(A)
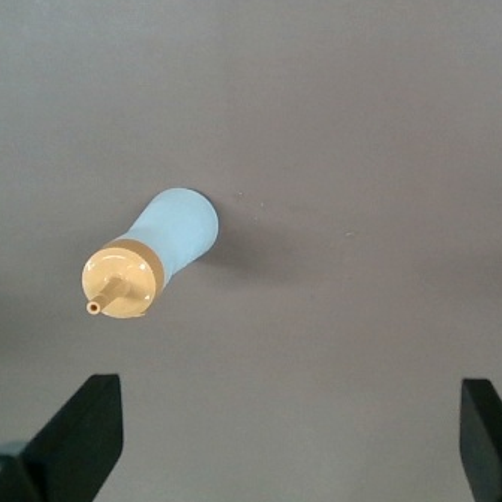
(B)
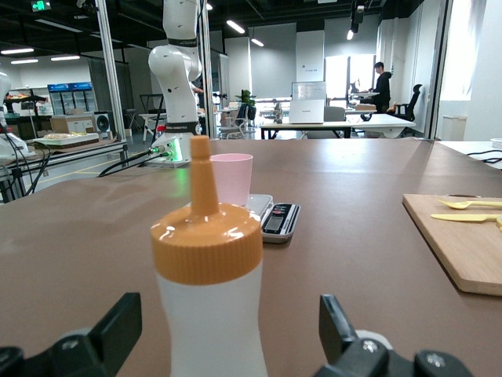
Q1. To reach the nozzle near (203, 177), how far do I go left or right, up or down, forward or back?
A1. left by 0.5 inches, up by 2.7 inches, back by 0.5 inches

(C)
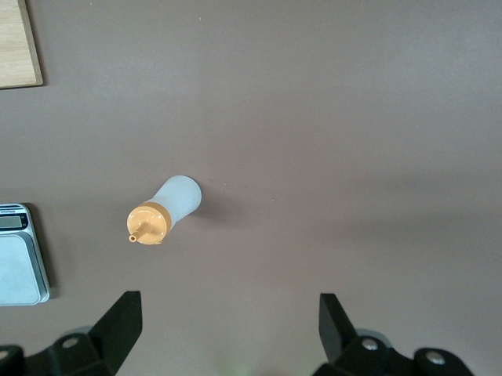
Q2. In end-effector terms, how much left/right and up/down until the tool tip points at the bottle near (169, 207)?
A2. left by 3.9 inches, up by 0.2 inches

